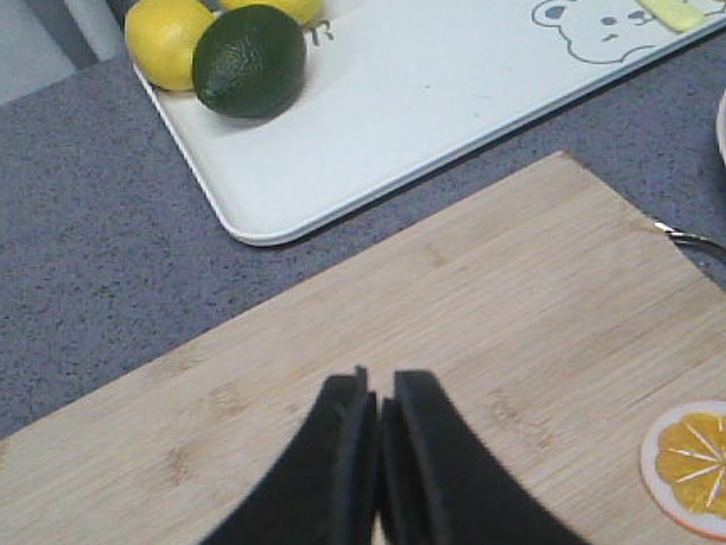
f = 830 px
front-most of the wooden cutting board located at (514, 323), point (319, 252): wooden cutting board located at (514, 323)
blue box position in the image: Not in view
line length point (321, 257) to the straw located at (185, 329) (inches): Not in frame
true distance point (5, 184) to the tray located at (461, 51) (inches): 12.6
